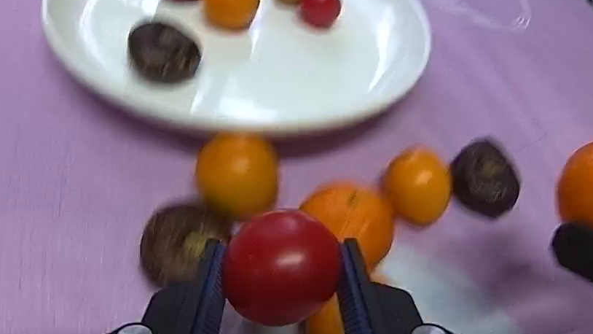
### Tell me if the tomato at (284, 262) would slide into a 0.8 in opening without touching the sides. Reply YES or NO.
NO.

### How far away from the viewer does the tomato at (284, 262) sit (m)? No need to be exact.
~0.10 m.

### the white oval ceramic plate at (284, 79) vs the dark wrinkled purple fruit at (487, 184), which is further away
The white oval ceramic plate.

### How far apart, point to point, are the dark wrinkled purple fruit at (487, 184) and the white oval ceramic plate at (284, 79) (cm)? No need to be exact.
~13 cm.

